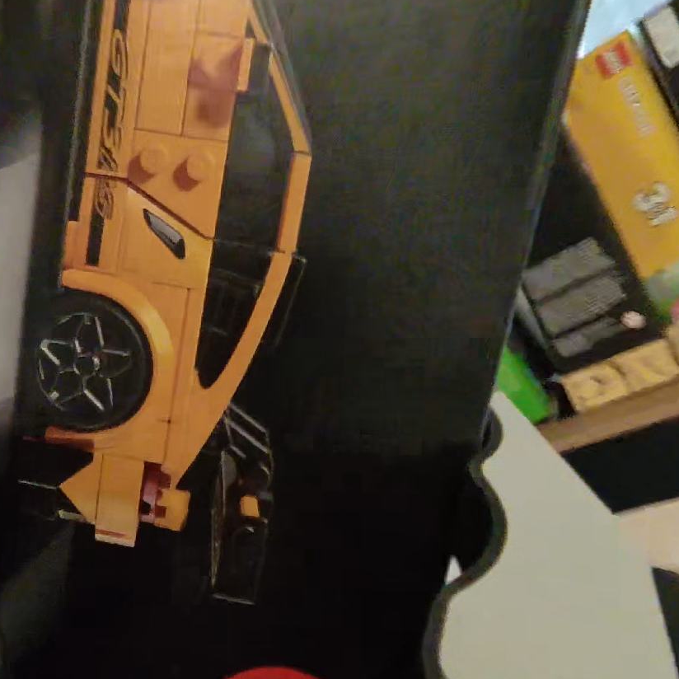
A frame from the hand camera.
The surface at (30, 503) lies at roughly 10.6 cm from the camera.
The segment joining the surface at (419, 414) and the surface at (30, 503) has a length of 6.9 cm.
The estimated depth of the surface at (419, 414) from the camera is 11.2 cm.
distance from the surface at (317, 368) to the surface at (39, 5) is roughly 7.1 cm
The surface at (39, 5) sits 10.5 cm from the camera.
